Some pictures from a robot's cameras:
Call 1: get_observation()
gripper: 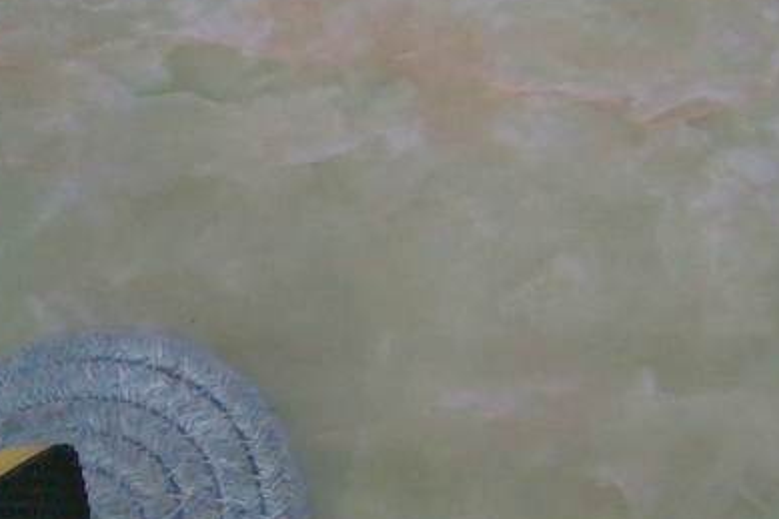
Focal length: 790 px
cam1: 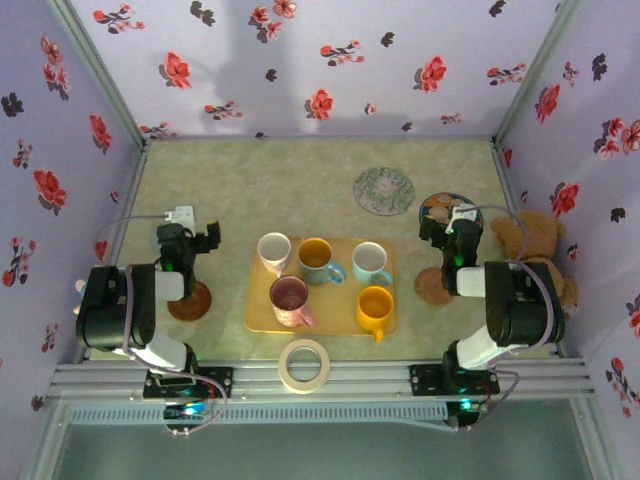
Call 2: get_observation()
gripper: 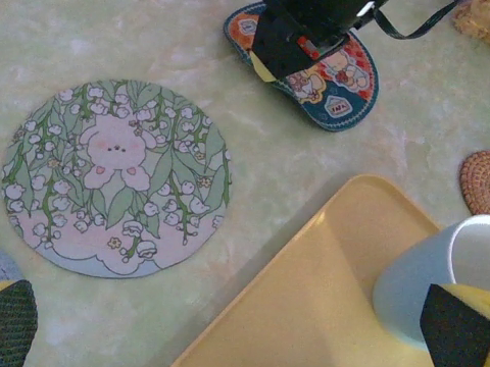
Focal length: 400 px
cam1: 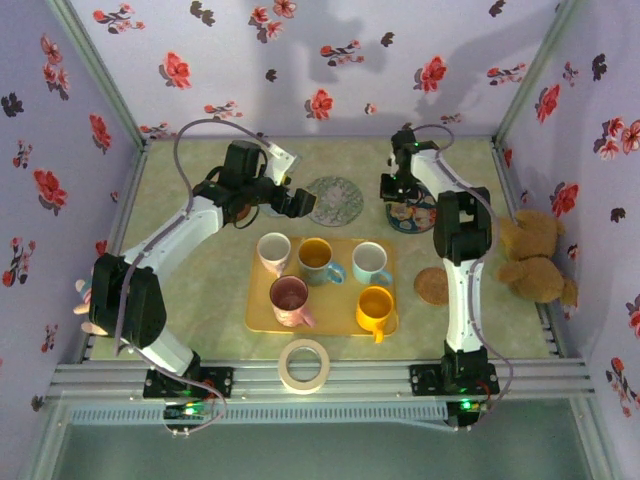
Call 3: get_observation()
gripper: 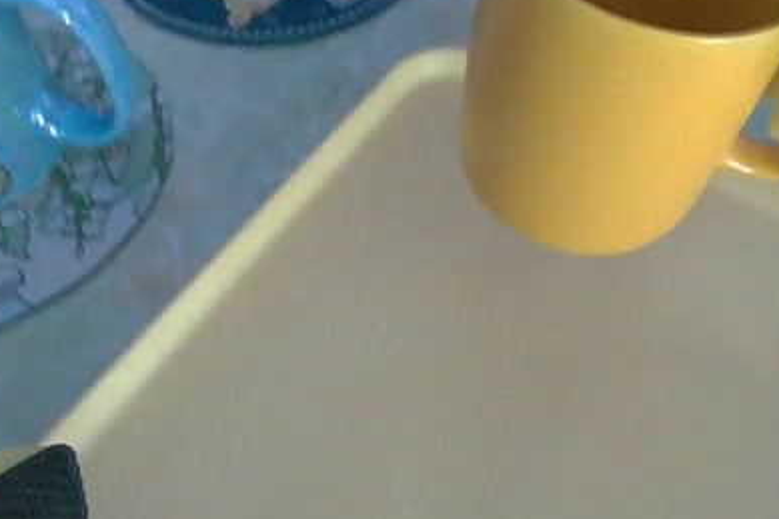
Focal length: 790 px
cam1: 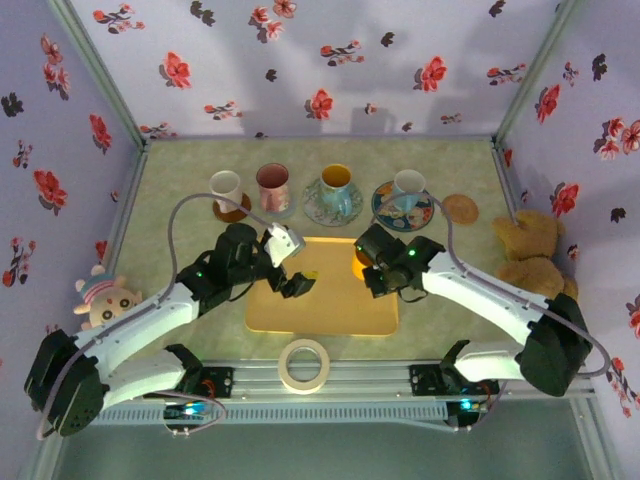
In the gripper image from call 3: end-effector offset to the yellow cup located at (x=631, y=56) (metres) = right 0.037; up 0.015; forward 0.097
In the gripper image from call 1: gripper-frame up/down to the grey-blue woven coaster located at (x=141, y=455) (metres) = down 0.058
